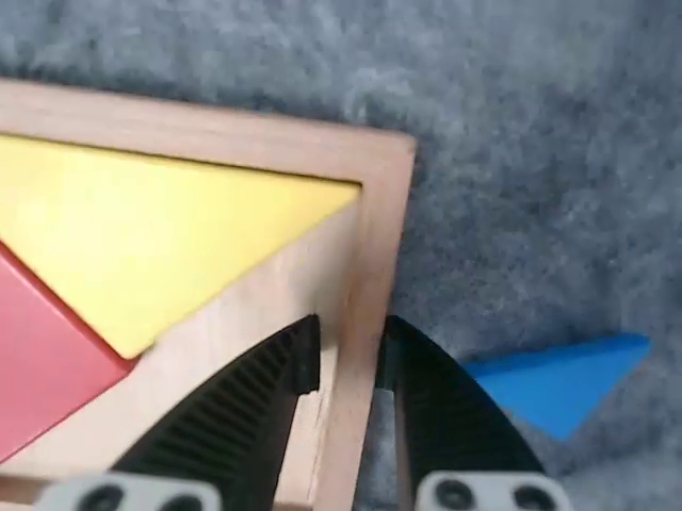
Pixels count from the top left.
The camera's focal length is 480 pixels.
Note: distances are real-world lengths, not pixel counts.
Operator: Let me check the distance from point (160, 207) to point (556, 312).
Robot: 100 millimeters.
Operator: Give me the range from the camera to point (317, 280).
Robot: 117 millimeters.
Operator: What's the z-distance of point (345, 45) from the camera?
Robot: 101 millimeters.
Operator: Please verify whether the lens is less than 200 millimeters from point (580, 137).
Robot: Yes.
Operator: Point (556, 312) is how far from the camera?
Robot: 125 millimeters.
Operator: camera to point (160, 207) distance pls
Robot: 103 millimeters.
